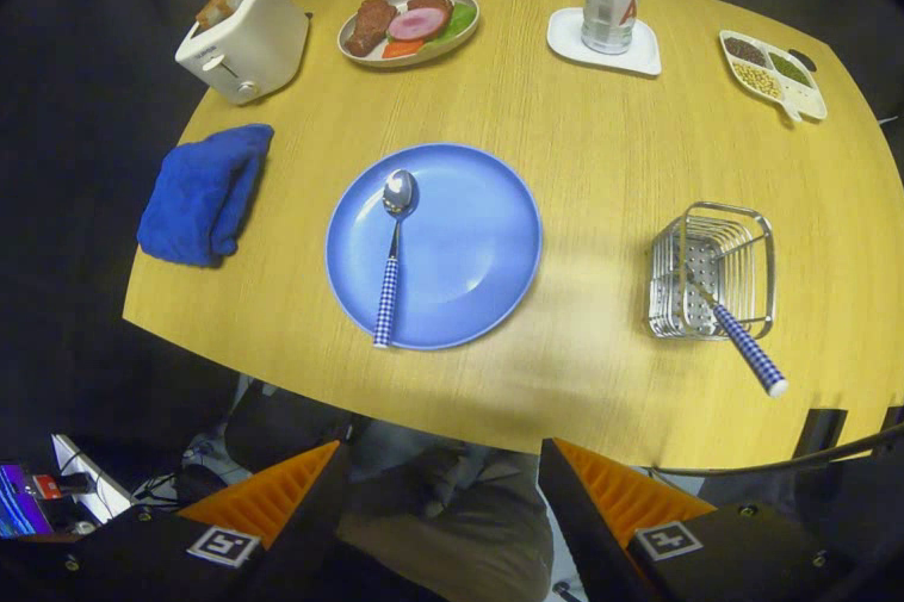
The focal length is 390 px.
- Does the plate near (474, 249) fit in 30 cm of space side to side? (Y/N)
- Y
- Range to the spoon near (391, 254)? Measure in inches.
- 14.0 in, roughly.
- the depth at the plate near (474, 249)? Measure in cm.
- The camera is 35.1 cm from the plate near (474, 249).
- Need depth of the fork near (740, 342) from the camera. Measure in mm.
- Maybe 200 mm.
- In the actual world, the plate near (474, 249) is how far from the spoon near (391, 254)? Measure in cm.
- 7.5 cm or so.
